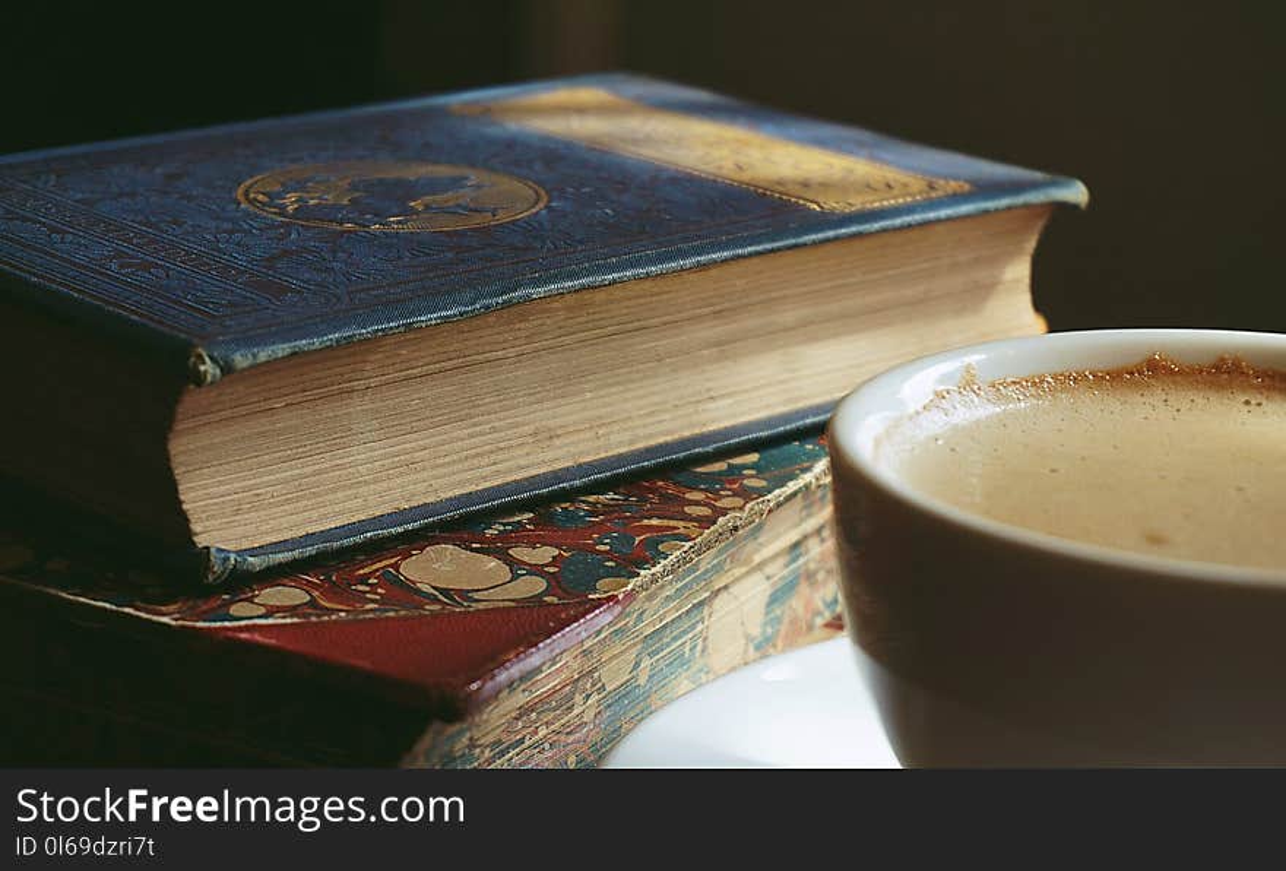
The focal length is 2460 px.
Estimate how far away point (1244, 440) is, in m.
0.348
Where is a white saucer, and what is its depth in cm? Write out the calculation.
Location: (769, 718)
Edge pixels: (602, 762), (874, 706)
Apparent size = sqrt((874 - 602)^2 + (762 - 706)^2) = 278 px
Actual size: about 4.2 cm
Depth = focal length * actual size / apparent size = 2460 * 4.2 / 278 = 37.2 cm
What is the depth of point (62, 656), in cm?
37.5
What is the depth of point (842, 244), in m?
0.443
